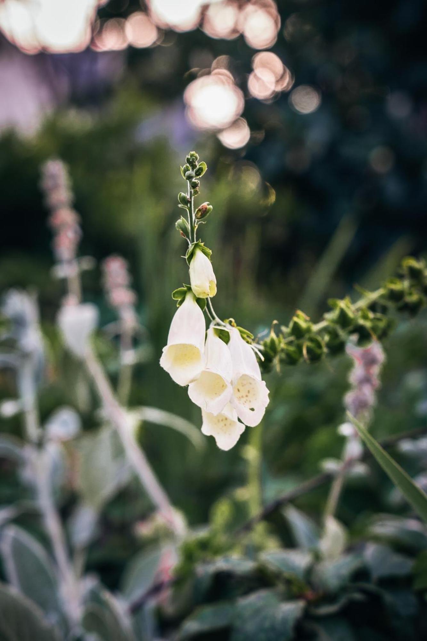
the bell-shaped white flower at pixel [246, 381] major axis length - 4.3 cm.
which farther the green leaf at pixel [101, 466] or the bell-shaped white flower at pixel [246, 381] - The green leaf.
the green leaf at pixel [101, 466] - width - 3.6 cm.
